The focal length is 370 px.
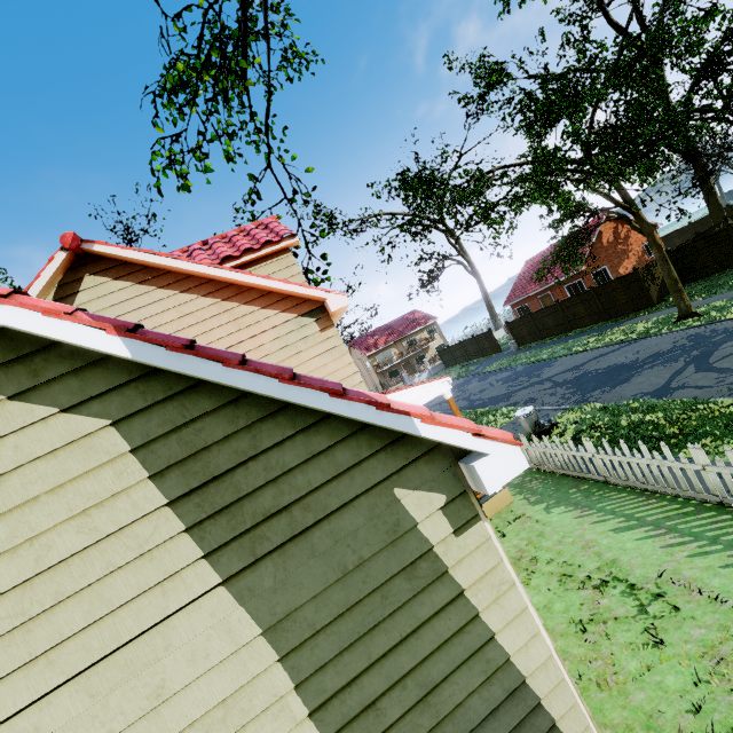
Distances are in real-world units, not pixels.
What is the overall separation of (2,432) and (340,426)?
2.50 metres

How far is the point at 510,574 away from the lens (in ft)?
11.4

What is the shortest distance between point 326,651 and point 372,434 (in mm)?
1778

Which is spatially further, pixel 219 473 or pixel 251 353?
pixel 251 353

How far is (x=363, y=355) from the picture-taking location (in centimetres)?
5612

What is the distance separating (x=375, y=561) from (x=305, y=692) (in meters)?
1.09

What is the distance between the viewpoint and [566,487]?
341 inches

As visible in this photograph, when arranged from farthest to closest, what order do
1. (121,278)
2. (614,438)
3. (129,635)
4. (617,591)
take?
(614,438) > (121,278) > (617,591) > (129,635)

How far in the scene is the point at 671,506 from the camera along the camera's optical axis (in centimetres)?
650

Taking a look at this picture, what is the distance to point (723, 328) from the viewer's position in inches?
535

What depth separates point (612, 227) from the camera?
32.7 m

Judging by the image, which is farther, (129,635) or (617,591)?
(617,591)

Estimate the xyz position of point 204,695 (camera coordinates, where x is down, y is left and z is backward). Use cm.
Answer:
(246, 121, -274)

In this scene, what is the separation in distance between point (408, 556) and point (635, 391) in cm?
1242

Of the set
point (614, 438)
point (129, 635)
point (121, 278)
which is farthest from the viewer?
point (614, 438)

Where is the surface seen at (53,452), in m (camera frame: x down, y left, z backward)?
(0.65, 2.34, -2.74)

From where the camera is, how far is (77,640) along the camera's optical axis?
8.59ft

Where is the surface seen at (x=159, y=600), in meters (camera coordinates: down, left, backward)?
(1.77, 1.56, -2.77)

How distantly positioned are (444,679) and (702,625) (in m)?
3.55

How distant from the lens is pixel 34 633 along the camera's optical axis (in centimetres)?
256

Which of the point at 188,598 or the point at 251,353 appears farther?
the point at 251,353

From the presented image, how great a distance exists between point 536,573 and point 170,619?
19.9 ft

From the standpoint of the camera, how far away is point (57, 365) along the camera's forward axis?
2812mm
